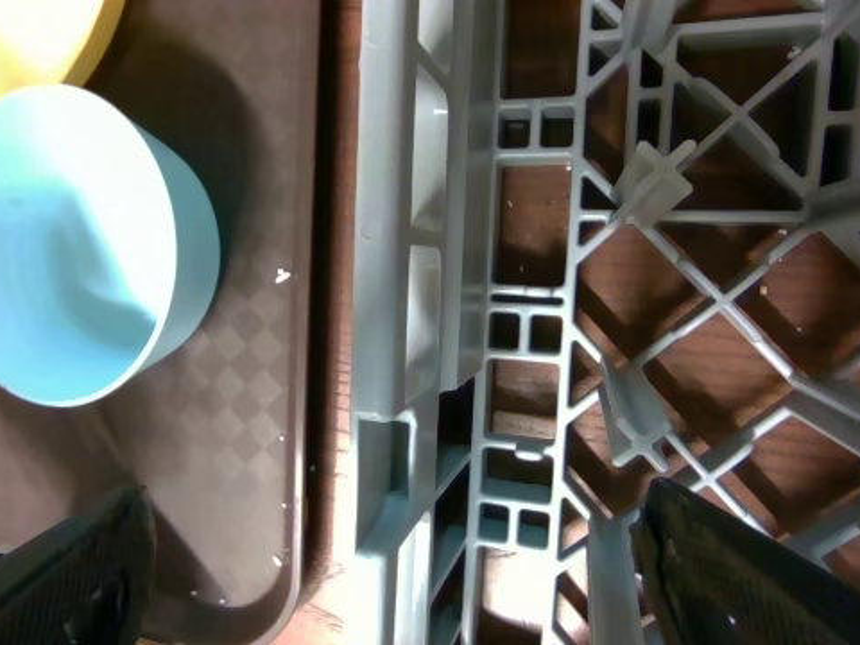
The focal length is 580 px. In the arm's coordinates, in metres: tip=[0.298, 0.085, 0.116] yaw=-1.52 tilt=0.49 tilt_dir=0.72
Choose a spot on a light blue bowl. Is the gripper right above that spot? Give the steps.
Light blue bowl: at (77, 232)
Where the gripper would land: (489, 405)
Gap right in the image ≈ -0.191 m
Gap up in the image ≈ 0.067 m
Image right, in the arm's axes = (cos(yaw), sin(yaw)) = (cos(-1.52), sin(-1.52)) = (0.051, -0.999)
Image up, in the arm's axes = (-sin(yaw), cos(yaw)) = (0.999, 0.051)
Move = gap right × image right + gap up × image up = -0.191 × (0.051, -0.999) + 0.067 × (0.999, 0.051) = (0.057, 0.194) m
New position = tip + move = (0.298, 0.085) + (0.057, 0.194) = (0.355, 0.279) m
Distance to move = √(0.057² + 0.194²) = 0.202 m
Lined up (within 0.02 m)? 0.202 ≥ 0.02, so no
